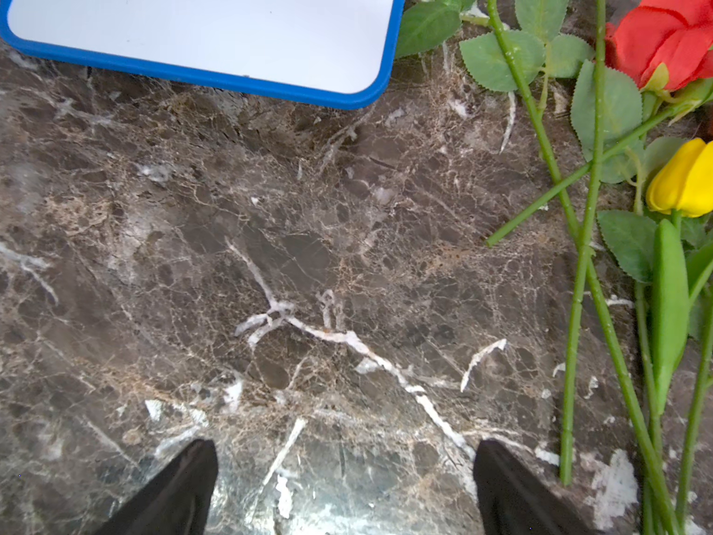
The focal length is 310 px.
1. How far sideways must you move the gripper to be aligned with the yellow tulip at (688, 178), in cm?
Right 21.7 cm
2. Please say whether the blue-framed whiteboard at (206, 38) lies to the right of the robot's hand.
No
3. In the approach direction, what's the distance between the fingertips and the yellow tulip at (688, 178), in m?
0.139 m
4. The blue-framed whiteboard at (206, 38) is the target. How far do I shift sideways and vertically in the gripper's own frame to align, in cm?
Left 7.2 cm, up 11.9 cm
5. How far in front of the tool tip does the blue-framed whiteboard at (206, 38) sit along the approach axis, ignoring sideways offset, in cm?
13.7 cm
